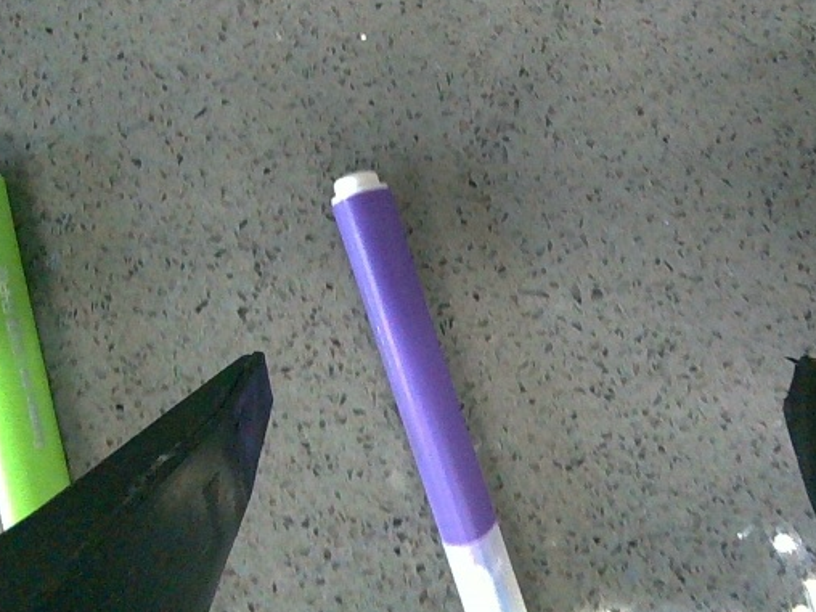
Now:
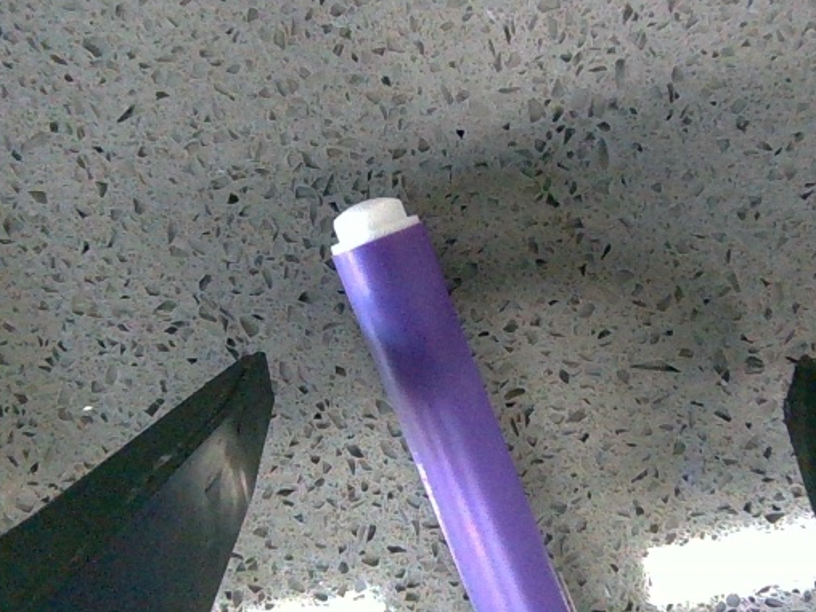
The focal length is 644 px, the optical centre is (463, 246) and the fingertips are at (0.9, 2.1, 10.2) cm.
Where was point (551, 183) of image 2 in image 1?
[472, 172]
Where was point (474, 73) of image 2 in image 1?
[426, 100]
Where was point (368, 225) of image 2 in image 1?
[356, 184]
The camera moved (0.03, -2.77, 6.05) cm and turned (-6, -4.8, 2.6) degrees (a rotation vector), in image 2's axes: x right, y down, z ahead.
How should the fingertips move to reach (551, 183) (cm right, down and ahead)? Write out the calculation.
Same point in image 1: (472, 172)
Lens distortion: small
Corrected for the turn = (472, 172) rotated by (6, 4.8, -2.6) degrees = (522, 100)
Parallax in y = 100 - 183 = -83 px
Pixels from centre = 100 - 246 = -146 px
Depth = (focal length * move down - pixels from centre * move ahead) / parallax = (644 * (-2.77) - (-146) * 6.05) / (-83) = (-1783.88 - (-883.3)) / (-83) = -900.58 / (-83) = 10.9 cm
Right of the camera = (x - centre x) * depth / focal length = (551 - 463) * 10.9 / 644 = 1.5 cm
Down from the camera = (y - centre y) * depth / focal length = (183 - 246) * 10.9 / 644 = -1.1 cm
Offset = (right, down, depth) - fingertips = (1.5, -1.1, 10.9) - (0.9, 2.1, 10.2) = (0.6, -3.2, 0.7) cm
Would closing now pinch that exact spot? no
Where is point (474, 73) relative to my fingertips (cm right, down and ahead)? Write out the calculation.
Same point in image 1: (426, 100)
Lens distortion: small
Corrected for the turn = (426, 100) rotated by (6, 4.8, -2.6) degrees = (471, 28)
Parallax in y = 28 - 73 = -45 px
Pixels from centre = 28 - 246 = -218 px
Depth = (focal length * move down - pixels from centre * move ahead) / parallax = (644 * (-2.77) - (-218) * 6.05) / (-45) = (-1783.88 - (-1318.9)) / (-45) = -464.98 / (-45) = 10.3 cm
Right of the camera = (x - centre x) * depth / focal length = (474 - 463) * 10.3 / 644 = 0.2 cm
Down from the camera = (y - centre y) * depth / focal length = (73 - 246) * 10.3 / 644 = -2.8 cm
Offset = (right, down, depth) - fingertips = (0.2, -2.8, 10.3) - (0.9, 2.1, 10.2) = (-0.7, -4.9, 0.1) cm
Would closing now pinch that exact spot? no
